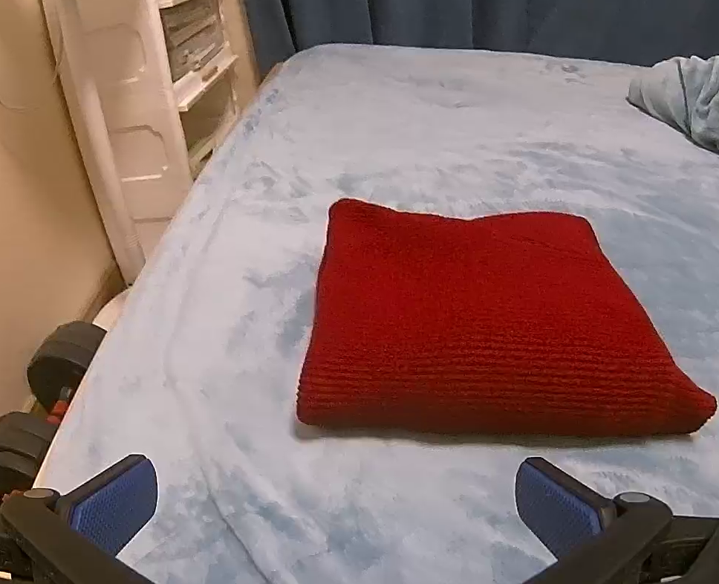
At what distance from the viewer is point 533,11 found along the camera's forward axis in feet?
4.350

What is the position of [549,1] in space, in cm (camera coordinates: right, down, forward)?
(51.6, -79.5, 128.7)

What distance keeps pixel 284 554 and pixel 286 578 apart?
17 millimetres

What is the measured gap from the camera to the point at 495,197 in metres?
0.709

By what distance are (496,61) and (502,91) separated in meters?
0.248

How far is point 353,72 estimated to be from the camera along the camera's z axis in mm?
1204

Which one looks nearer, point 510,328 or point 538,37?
point 510,328

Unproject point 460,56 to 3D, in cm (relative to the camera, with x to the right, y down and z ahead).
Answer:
(26.0, -60.5, 131.2)

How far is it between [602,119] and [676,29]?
0.616 metres

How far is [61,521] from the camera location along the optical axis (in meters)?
0.078

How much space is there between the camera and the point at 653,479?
14.11 inches

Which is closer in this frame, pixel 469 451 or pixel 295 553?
pixel 295 553

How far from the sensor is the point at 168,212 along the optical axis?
3.964 ft

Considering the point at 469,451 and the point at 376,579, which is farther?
the point at 469,451

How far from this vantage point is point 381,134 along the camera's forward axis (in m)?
0.895

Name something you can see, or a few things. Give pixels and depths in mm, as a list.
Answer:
- folded red knit garment (482,328): 393 mm
- bed (430,143): 861 mm

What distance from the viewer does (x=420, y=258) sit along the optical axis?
466 mm

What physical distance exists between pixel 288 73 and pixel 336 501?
1102mm
